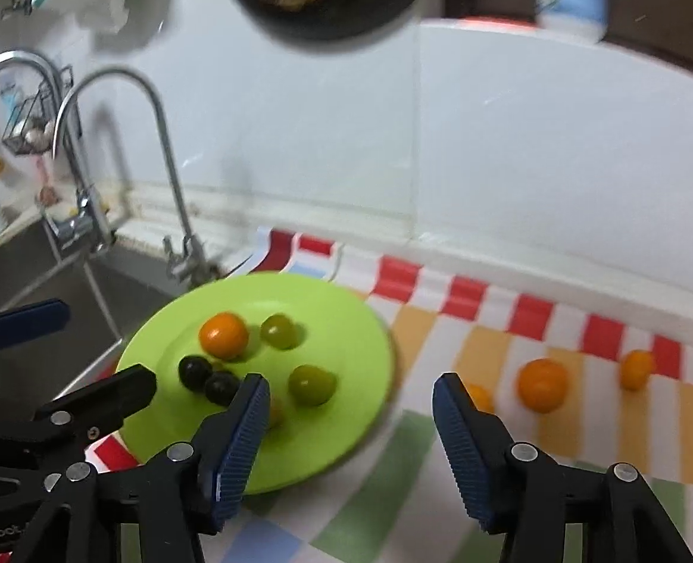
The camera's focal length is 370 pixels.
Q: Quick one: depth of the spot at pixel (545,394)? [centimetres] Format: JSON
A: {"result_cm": 21.5}
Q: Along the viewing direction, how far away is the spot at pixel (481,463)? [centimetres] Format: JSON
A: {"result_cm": 7.3}
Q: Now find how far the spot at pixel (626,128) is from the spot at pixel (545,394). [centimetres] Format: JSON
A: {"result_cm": 21.2}
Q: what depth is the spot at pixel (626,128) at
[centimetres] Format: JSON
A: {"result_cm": 20.5}
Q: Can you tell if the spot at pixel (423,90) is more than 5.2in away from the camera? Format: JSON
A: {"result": true}
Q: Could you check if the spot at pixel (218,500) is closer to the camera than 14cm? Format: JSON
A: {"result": true}
